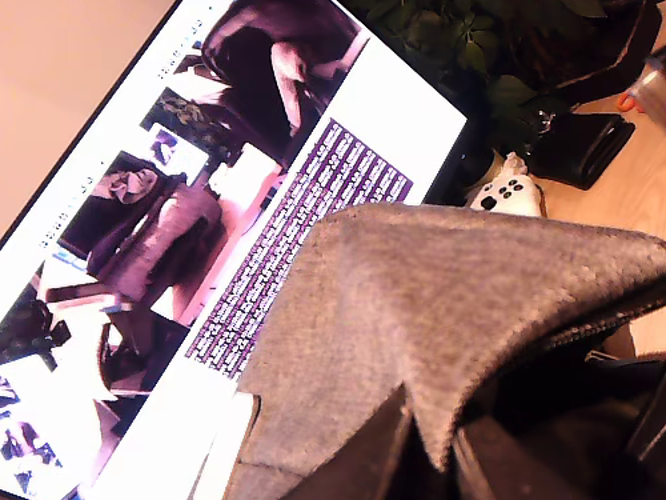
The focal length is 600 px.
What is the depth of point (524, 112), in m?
0.743
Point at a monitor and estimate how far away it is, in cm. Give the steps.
Position in the image: (261, 115)
Edge pixels: (2, 491), (358, 23)
Span in the image = √((358 − 2)² + (491 − 23)²) = 588 px
Actual span ≈ 52.5 cm
Depth = focal length × actual span / span in the image = 600 × 52.5 / 588 = 53.6 cm
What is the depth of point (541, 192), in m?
0.723
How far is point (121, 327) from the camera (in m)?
0.522
